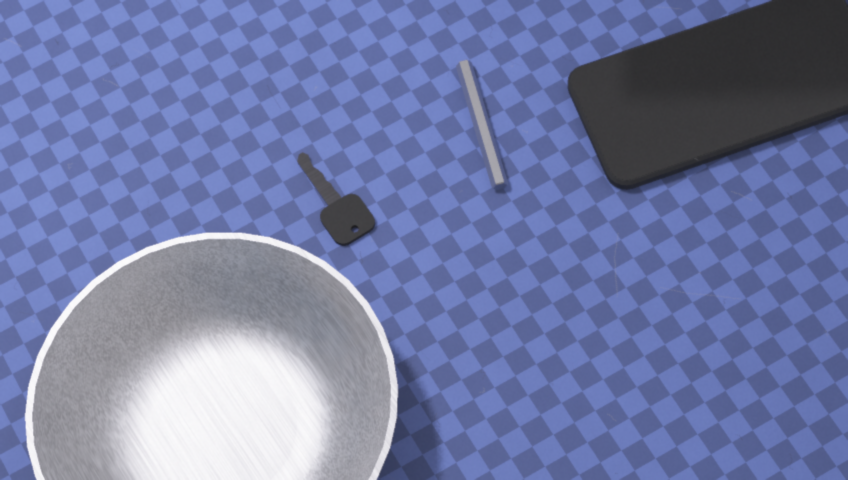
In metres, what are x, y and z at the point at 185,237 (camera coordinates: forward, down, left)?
(0.995, -0.001, 0.115)

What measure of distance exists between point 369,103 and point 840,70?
0.24 metres

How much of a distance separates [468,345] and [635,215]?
0.353 ft

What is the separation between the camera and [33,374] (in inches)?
38.15

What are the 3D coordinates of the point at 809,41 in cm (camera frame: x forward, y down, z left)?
(105.6, -10.1, -19.7)

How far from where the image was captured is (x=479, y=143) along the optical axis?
1.05 m

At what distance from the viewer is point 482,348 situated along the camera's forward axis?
3.292 feet

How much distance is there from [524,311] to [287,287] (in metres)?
0.12

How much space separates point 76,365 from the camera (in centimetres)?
98.7

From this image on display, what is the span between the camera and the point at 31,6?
1.10 metres

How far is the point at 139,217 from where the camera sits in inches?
41.15

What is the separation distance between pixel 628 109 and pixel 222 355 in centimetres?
23.9

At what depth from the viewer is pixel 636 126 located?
1041mm

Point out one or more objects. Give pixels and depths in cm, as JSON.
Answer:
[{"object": "key", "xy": [338, 207], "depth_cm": 103.8}]

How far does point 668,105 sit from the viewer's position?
3.428 feet

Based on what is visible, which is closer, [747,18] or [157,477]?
[157,477]
